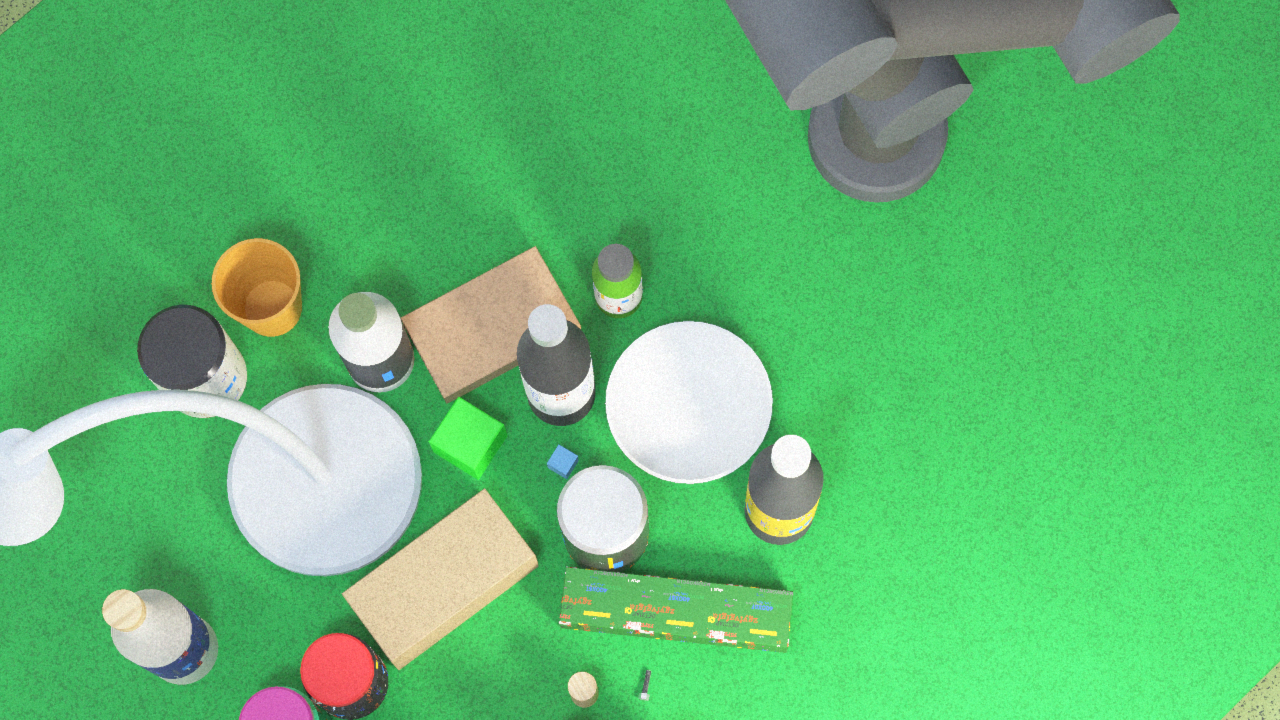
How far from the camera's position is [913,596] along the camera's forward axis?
2.044 meters

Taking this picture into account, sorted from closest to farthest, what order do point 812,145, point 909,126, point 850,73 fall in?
point 850,73 < point 909,126 < point 812,145

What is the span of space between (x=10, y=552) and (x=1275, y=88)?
1.188 metres

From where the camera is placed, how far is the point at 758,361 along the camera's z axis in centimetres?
206.1

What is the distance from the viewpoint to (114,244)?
2133 millimetres

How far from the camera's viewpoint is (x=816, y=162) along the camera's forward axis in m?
2.125

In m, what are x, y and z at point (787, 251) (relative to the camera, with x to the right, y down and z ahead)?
(0.130, -0.096, 2.122)

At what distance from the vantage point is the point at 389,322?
1.982 metres

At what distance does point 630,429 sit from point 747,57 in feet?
1.192

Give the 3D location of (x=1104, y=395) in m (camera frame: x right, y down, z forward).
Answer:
(0.404, 0.031, 2.085)

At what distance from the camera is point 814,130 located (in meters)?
2.112

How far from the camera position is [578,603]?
6.589ft

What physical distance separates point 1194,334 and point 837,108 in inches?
14.55

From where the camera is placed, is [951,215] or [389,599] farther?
[951,215]

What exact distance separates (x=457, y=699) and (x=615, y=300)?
14.34 inches

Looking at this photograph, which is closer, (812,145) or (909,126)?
(909,126)

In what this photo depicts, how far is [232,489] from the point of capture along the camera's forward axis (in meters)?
2.058
